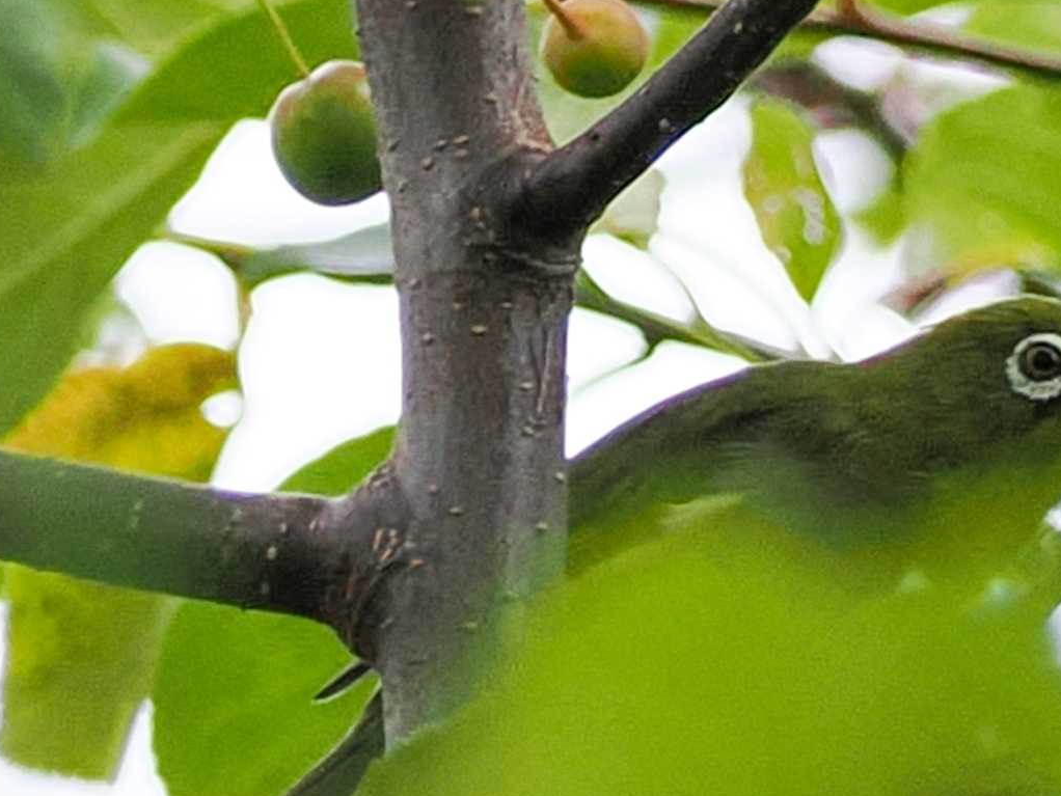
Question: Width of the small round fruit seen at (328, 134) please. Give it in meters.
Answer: I'd say 0.015 metres.

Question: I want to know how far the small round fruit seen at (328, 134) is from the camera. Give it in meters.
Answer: About 0.429 metres from the camera.

